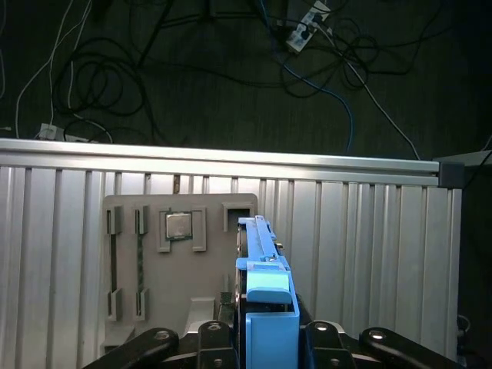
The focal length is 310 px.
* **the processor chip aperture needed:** 1.3 inches
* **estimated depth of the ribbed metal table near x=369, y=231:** 17.2 inches
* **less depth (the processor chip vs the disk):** the disk
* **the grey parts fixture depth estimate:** 16.0 inches
